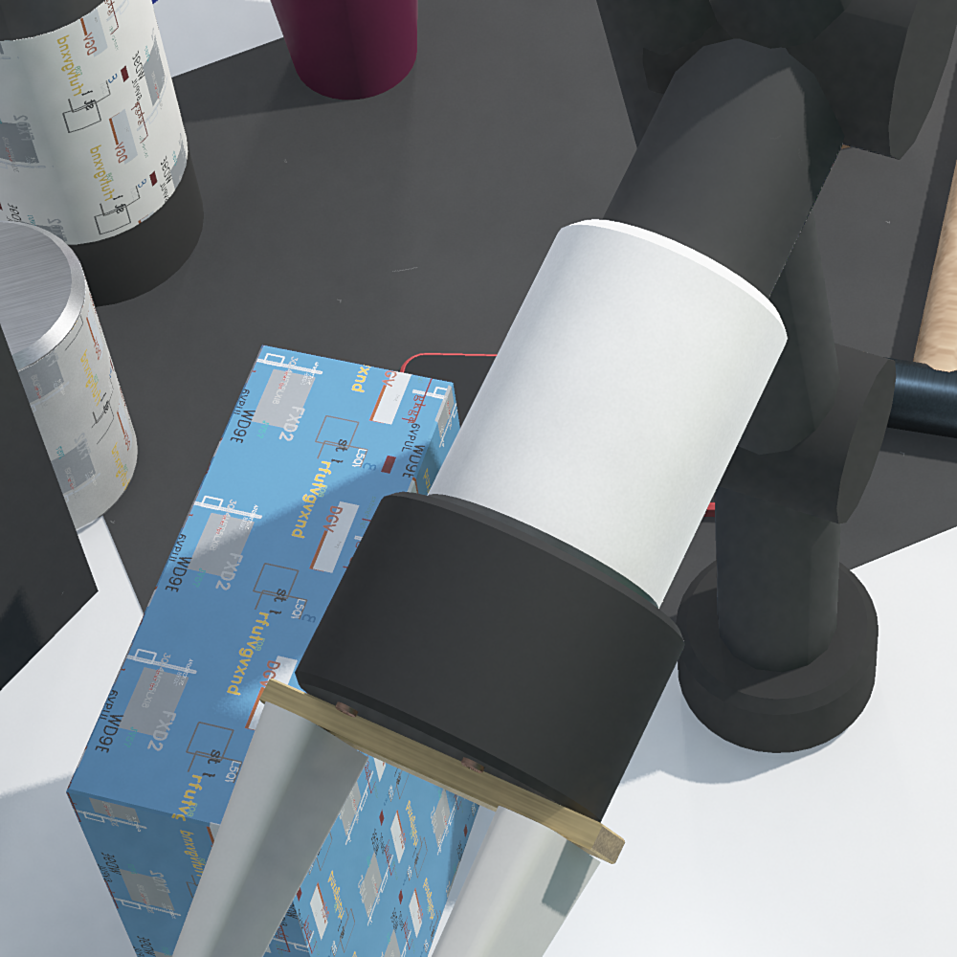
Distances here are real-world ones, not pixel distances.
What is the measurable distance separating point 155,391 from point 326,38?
0.169 metres

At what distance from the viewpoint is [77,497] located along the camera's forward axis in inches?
40.72

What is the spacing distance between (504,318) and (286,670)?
1.180 feet

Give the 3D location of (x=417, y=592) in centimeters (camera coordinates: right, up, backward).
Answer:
(-1.3, -2.4, -56.9)

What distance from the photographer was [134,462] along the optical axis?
1062mm

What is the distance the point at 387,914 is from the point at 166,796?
0.148 m

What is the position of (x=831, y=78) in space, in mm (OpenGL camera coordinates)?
(78, 88, -603)

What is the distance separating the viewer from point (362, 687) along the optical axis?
0.566 m

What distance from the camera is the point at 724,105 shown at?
60.2cm

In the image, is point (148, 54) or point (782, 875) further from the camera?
point (148, 54)

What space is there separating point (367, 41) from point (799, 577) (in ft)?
1.164

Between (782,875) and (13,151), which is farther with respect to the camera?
(13,151)

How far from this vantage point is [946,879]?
36.94 inches

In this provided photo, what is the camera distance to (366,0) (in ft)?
3.667

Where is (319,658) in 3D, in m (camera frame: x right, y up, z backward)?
(-0.034, -0.038, -0.580)

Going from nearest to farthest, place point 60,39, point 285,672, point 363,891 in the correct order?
1. point 285,672
2. point 363,891
3. point 60,39

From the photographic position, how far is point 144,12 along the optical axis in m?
1.031

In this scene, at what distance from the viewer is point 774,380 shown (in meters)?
0.787

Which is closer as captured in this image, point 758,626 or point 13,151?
point 758,626

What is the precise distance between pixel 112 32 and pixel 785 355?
0.351 metres

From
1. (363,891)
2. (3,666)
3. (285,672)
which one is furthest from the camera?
(3,666)

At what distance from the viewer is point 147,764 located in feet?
2.457

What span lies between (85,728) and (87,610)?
0.052 meters
